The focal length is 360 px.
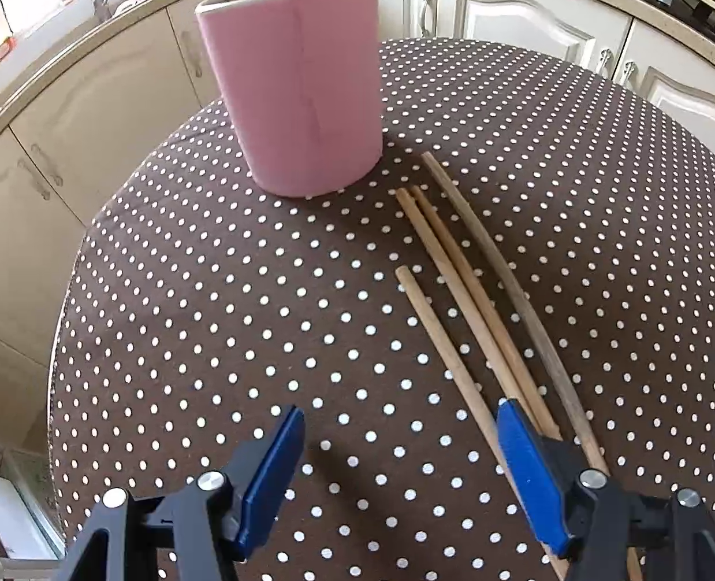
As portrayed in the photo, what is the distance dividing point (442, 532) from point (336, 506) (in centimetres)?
3.9

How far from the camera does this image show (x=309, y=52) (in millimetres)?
116

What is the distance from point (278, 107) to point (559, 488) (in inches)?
6.56

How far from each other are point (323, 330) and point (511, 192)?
12.2cm

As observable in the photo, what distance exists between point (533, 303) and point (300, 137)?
0.129m

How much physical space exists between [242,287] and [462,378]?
10.6 centimetres

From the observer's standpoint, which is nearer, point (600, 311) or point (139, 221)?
point (600, 311)

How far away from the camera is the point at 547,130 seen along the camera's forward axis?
20.3 cm

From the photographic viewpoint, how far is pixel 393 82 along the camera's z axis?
0.799 ft

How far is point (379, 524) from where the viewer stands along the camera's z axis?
10.6 centimetres

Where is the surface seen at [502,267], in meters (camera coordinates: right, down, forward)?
(0.063, -0.011, 0.148)

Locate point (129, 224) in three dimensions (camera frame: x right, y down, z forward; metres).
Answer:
(-0.152, -0.046, 0.199)

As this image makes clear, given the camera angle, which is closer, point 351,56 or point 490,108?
point 351,56

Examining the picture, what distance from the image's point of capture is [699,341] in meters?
0.119

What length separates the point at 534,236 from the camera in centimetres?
15.9

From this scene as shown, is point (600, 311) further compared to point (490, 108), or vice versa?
point (490, 108)

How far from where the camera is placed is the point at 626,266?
0.146 meters

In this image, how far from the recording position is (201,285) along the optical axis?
0.165m

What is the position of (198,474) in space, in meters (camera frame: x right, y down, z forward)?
(-0.067, 0.072, 0.121)

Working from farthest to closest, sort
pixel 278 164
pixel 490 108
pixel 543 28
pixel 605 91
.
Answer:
pixel 543 28
pixel 605 91
pixel 490 108
pixel 278 164

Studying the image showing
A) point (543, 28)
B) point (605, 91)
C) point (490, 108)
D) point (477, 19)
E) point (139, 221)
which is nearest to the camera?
point (139, 221)

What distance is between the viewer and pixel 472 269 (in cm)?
14.9

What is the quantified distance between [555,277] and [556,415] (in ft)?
0.212
